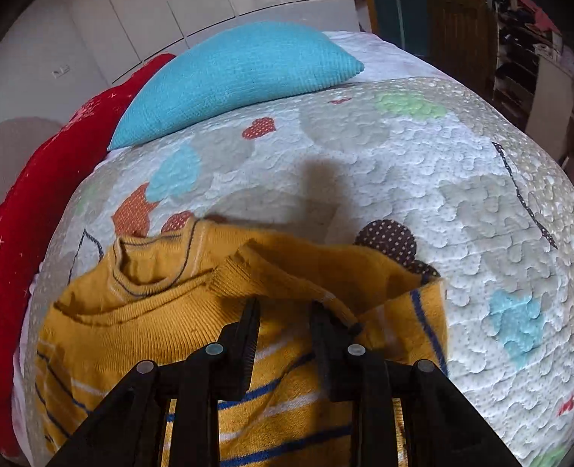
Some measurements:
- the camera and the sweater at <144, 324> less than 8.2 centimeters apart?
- Nope
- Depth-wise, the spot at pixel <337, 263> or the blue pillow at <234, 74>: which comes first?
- The spot at pixel <337, 263>
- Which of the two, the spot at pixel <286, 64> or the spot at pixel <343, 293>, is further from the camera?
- The spot at pixel <286, 64>
